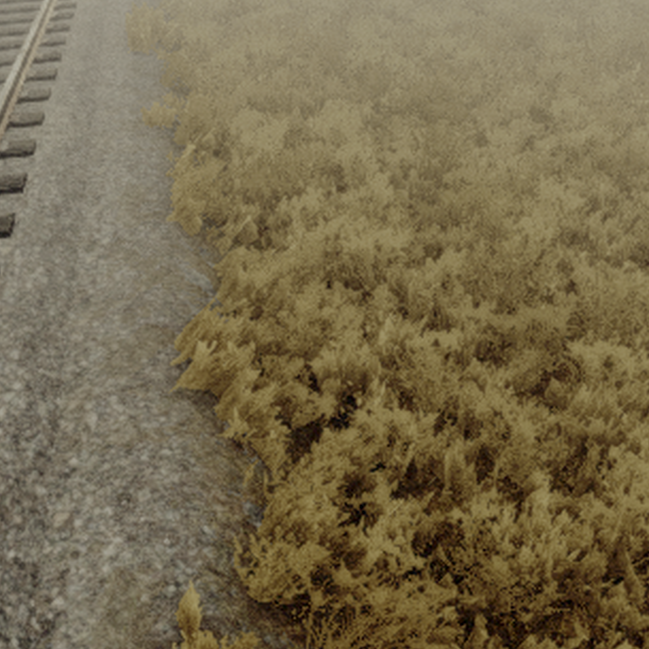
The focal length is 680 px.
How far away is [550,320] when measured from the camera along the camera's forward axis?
17.5ft

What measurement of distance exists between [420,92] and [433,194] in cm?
220

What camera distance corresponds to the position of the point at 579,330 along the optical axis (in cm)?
609

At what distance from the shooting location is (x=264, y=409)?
14.8 feet

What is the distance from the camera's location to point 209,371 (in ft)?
15.1

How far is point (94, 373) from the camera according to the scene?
469 cm

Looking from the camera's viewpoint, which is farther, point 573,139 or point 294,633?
point 573,139

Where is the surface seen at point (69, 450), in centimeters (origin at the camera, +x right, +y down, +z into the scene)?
(-160, 79, 405)

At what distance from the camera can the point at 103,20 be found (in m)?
13.8

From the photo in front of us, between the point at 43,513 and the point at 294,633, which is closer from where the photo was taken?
the point at 294,633

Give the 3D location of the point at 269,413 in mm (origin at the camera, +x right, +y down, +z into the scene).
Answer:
(-384, 616, 4496)

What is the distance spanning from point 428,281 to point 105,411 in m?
3.14

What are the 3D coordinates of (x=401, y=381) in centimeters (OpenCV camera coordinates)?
(58, 48, 538)

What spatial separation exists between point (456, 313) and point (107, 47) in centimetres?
920

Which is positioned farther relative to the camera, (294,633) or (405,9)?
(405,9)

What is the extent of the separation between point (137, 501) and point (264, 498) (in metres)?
0.80

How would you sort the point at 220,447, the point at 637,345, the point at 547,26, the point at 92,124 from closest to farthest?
the point at 220,447
the point at 637,345
the point at 92,124
the point at 547,26

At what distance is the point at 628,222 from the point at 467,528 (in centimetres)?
465

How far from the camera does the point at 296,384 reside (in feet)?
16.2

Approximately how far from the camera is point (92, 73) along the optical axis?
421 inches

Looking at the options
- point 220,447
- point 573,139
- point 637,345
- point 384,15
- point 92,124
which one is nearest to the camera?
point 220,447

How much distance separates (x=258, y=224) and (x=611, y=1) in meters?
9.80

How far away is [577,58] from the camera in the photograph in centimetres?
1061
